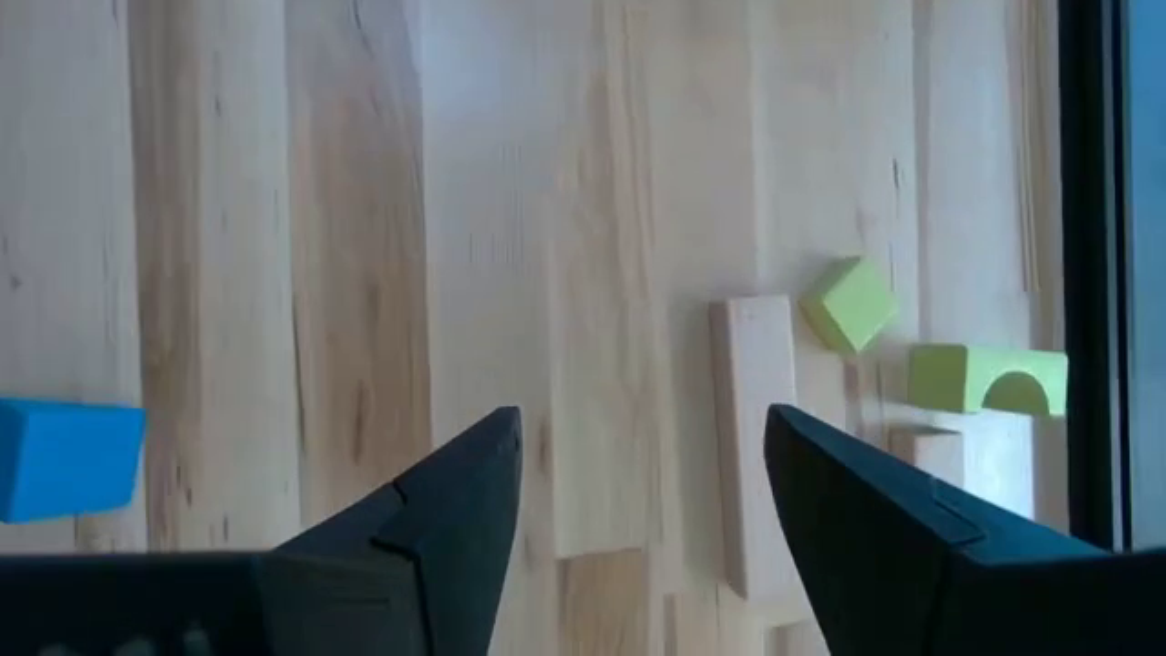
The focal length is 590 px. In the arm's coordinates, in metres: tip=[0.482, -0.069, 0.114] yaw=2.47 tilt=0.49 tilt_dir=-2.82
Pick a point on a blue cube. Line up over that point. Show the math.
Blue cube: pixel (70, 443)
Where the gripper would land: (534, 393)
Offset right in the picture ≈ -0.137 m
Offset up in the picture ≈ -0.013 m
Picture right, in the arm's axes = (cos(yaw), sin(yaw)) = (cos(2.47), sin(2.47)) = (-0.783, 0.622)
Picture up, in the arm's axes = (-sin(yaw), cos(yaw)) = (-0.622, -0.783)
Move = offset right * picture right + offset up * picture up = -0.137 * (-0.783, 0.622) + (-0.013) * (-0.622, -0.783) = (0.115, -0.075) m
New position = tip + move = (0.482, -0.069) + (0.115, -0.075) = (0.597, -0.144) m
Length of the move = sqrt(0.115^2 + (-0.075)^2) = 0.137 m
Already lined up (within 0.02 m)? 0.137 >= 0.02, so no
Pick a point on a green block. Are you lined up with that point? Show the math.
Green block: pixel (848, 303)
Where the gripper would land: (534, 393)
Offset right in the picture ≈ 0.131 m
Offset up in the picture ≈ 0.036 m
Picture right, in the arm's axes = (cos(yaw), sin(yaw)) = (cos(2.47), sin(2.47)) = (-0.783, 0.622)
Picture up, in the arm's axes = (-sin(yaw), cos(yaw)) = (-0.622, -0.783)
Move = offset right * picture right + offset up * picture up = 0.131 * (-0.783, 0.622) + 0.036 * (-0.622, -0.783) = (-0.125, 0.053) m
New position = tip + move = (0.482, -0.069) + (-0.125, 0.053) = (0.357, -0.016) m
Length of the move = sqrt((-0.125)^2 + 0.053^2) = 0.136 m
Lined up (within 0.02 m)? 0.136 >= 0.02, so no
